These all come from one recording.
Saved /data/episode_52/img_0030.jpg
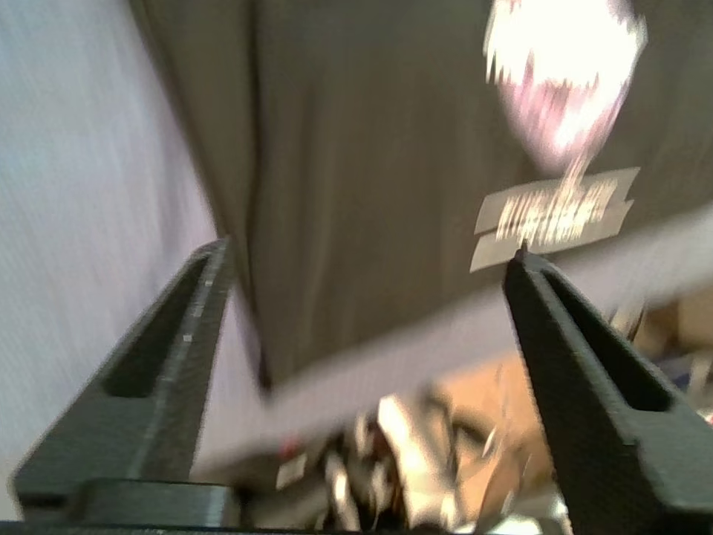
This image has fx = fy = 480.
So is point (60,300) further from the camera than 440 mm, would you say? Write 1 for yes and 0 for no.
0
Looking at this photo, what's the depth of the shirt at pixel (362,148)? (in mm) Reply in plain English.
252 mm.
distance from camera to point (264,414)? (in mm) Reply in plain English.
I'd estimate 258 mm.
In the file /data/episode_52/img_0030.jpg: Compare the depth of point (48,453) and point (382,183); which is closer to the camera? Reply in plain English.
That's point (48,453).
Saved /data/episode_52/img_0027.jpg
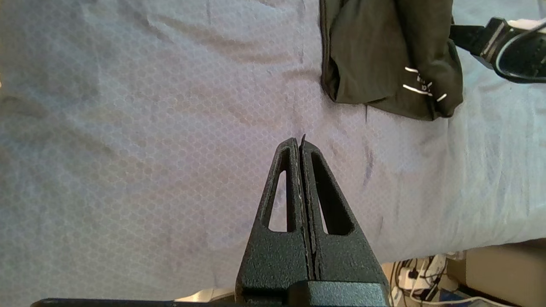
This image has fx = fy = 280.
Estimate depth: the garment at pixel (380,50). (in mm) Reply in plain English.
Looks like 369 mm.
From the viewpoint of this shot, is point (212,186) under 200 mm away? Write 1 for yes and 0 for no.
0
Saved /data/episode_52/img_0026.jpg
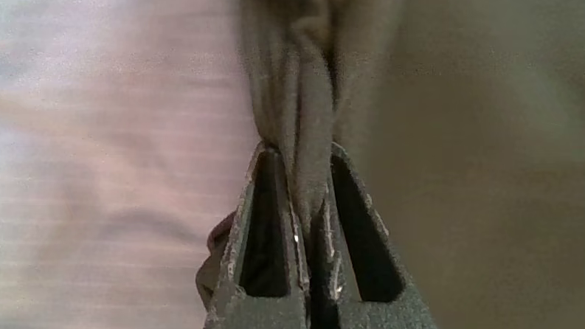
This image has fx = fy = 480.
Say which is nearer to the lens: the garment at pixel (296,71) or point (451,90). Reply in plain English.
The garment at pixel (296,71) is closer.
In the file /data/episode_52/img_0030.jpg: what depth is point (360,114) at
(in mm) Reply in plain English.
I'd say 250 mm.
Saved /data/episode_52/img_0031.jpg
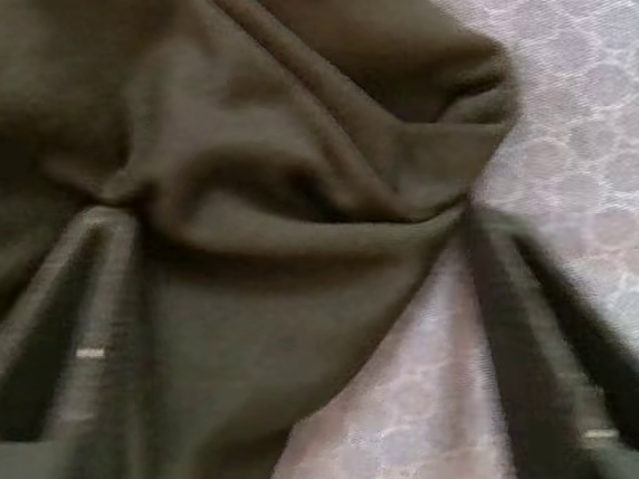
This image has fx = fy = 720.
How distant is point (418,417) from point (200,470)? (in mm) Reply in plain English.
About 32 mm, straight-line.
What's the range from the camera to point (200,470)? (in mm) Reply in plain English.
Close to 97 mm.
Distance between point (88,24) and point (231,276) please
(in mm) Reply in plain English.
The distance is about 39 mm.
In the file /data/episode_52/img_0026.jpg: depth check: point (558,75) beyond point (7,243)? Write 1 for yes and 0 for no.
1
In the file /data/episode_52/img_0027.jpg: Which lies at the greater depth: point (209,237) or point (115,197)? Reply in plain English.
It's point (209,237).
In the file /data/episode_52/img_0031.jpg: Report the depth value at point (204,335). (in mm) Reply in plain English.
Depth: 98 mm.
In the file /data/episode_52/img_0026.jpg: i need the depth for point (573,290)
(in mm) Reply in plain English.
Point (573,290) sits about 162 mm away.
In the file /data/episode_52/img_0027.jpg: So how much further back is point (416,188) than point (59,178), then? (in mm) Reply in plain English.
211 mm.
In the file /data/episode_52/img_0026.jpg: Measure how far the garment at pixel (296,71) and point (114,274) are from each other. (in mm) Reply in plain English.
Best guess: 84 mm.
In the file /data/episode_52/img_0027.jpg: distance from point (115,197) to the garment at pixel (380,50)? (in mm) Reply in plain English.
My estimate is 355 mm.
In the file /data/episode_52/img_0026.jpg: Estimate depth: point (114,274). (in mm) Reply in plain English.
Around 145 mm.
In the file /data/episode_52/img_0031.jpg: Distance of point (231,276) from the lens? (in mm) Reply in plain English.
Roughly 99 mm from the viewpoint.
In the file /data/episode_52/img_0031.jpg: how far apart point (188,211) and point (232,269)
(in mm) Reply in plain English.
Around 10 mm, point to point.
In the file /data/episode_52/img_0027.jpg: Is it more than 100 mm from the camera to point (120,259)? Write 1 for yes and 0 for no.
1
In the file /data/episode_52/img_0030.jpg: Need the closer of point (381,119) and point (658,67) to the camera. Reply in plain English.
Looks like point (381,119).
